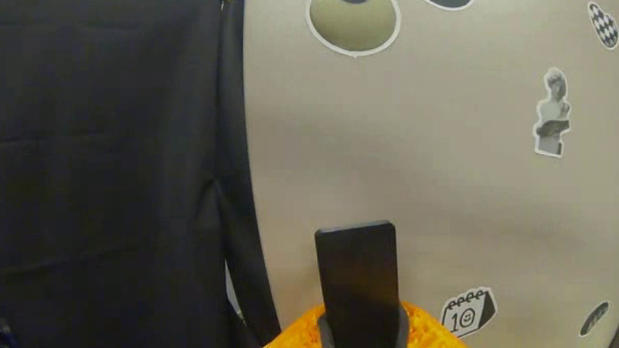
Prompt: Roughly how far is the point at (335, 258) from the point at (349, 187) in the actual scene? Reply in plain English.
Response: I get 4.0 cm.

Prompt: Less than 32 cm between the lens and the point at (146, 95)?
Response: No.

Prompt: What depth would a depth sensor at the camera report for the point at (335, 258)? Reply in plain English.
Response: Approximately 12.4 cm.

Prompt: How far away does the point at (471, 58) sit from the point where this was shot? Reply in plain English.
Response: Looks like 14.4 cm.

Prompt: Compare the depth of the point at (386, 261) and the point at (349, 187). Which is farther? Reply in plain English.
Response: That's the point at (349, 187).

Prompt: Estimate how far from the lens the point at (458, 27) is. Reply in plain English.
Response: Roughly 14.0 cm from the viewpoint.

